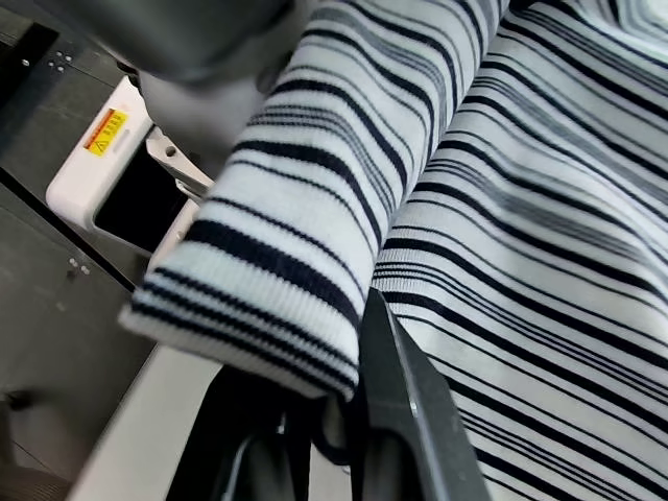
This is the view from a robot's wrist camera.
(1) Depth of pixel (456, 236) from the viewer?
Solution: About 10.1 cm
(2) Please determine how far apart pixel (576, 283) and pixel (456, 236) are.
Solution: About 4.2 cm
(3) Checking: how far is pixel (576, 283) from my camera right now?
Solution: About 10.3 cm
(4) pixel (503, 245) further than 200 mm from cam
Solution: No
